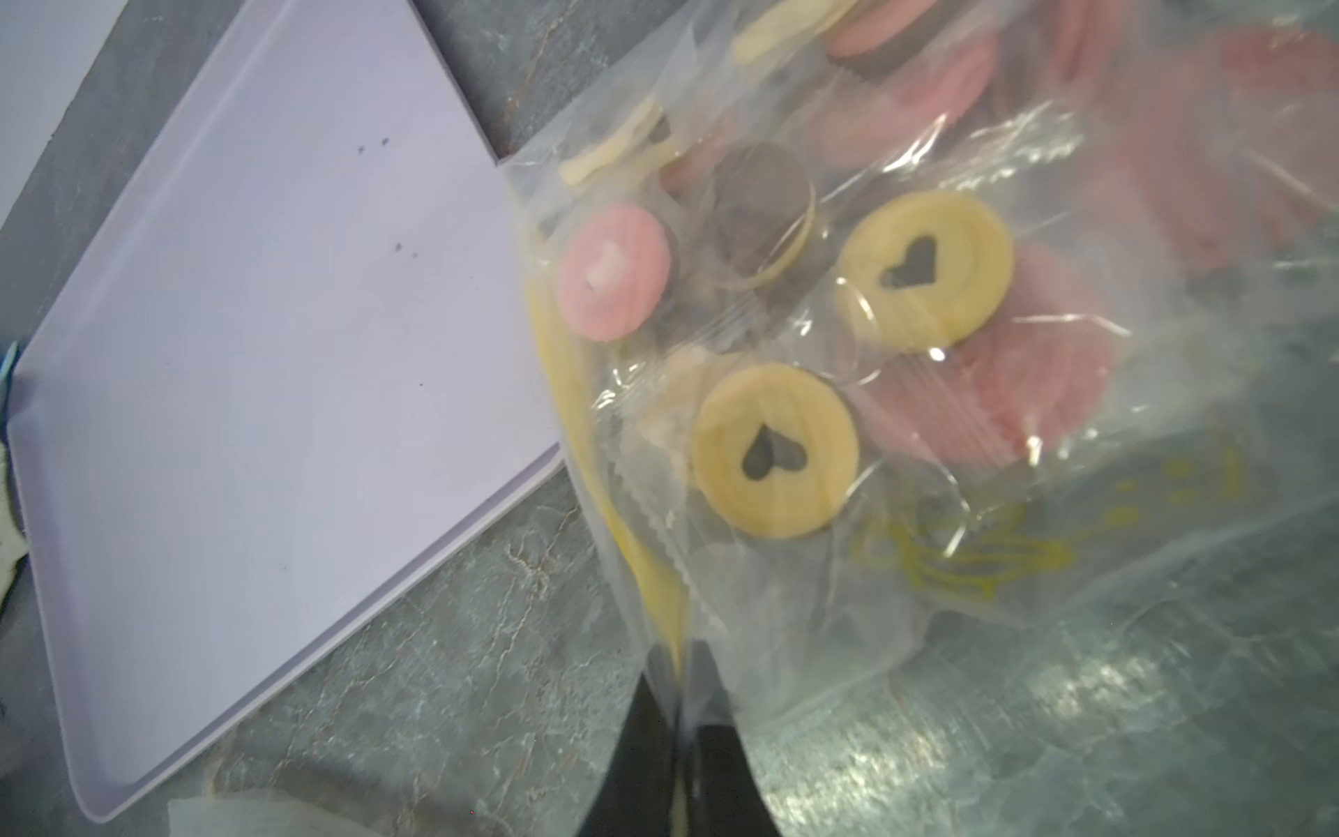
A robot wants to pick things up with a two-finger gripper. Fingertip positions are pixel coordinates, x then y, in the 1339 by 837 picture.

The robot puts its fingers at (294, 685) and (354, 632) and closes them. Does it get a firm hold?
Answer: No

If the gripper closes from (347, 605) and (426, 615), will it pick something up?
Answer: No

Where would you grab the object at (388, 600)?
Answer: [[354, 595], [377, 658]]

